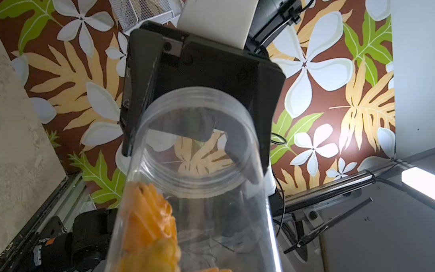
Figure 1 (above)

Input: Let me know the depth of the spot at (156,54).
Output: About 15.9 cm.
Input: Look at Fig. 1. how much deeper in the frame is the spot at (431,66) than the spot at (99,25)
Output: About 20.8 cm.
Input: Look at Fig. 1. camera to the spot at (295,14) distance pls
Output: About 27.4 cm.
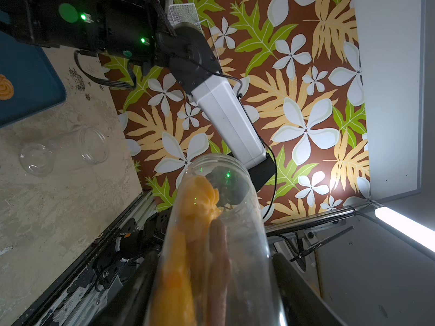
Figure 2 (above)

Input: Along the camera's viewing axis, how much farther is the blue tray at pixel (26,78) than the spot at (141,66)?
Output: About 10.3 cm.
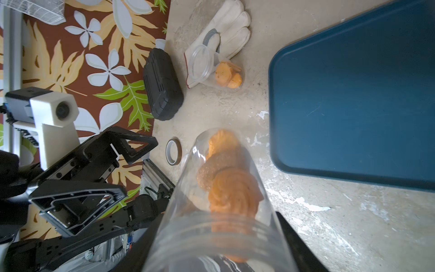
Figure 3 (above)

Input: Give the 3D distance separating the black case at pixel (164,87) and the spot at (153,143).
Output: About 30.1 cm.
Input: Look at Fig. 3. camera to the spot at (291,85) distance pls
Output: About 28.8 cm.
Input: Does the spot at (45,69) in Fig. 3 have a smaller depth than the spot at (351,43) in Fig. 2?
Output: Yes.
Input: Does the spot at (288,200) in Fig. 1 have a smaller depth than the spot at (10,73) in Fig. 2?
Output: No.
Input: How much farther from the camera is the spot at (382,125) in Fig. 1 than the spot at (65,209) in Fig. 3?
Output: 68.2 cm.
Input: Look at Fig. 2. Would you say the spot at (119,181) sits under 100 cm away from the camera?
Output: Yes.
